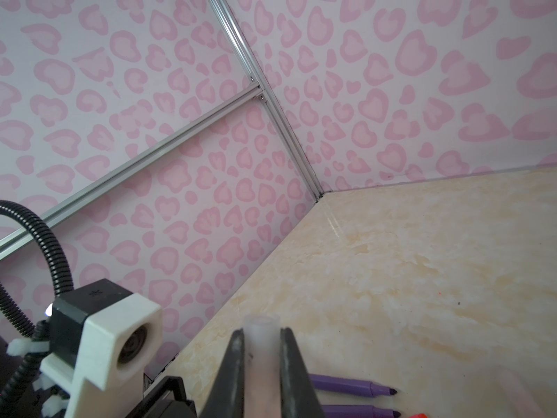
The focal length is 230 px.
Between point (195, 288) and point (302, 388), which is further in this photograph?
point (195, 288)

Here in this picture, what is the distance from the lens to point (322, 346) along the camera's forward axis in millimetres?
361

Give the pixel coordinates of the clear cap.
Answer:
[261, 328]

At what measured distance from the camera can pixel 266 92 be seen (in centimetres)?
74.8

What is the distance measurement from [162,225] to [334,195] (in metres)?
0.519

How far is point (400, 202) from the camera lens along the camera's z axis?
552 millimetres

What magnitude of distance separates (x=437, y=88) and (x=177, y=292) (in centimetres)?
73.9

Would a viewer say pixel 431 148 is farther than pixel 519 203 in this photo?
Yes

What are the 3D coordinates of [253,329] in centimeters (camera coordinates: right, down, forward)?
(-0.9, 4.1, 8.4)

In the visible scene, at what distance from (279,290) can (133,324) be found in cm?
43.8

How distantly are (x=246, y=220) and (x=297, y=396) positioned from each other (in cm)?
68.4

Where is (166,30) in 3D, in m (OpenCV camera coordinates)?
(-0.304, -0.450, 0.611)

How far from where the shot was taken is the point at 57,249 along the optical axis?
14.6 centimetres

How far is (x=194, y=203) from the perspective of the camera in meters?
0.648

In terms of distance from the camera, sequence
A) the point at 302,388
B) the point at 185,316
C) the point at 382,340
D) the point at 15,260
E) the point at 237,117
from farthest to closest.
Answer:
the point at 237,117 → the point at 185,316 → the point at 15,260 → the point at 382,340 → the point at 302,388

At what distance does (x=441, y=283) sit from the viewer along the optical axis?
34.7 centimetres

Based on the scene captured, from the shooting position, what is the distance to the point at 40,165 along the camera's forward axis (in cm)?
46.4

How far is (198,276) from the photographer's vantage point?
25.62 inches
